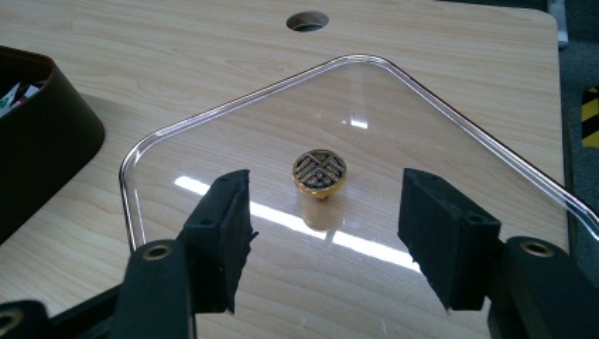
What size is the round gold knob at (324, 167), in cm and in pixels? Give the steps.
Actual size ≈ 3.2 cm
Edge pixels: (301, 191), (337, 155)
Size in pixels = √((337 - 301)² + (191 - 155)²) = 51 px
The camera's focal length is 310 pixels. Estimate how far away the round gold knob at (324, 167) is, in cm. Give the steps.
Depth = focal length · actual size / size in pixels = 310 · 3.2 / 51 = 19.5 cm
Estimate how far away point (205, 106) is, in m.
0.278
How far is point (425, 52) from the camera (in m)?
0.299
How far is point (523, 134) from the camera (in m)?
0.225
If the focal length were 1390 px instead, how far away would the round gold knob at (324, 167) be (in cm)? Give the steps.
Depth = focal length · actual size / size in pixels = 1390 · 3.2 / 51 = 87.2 cm
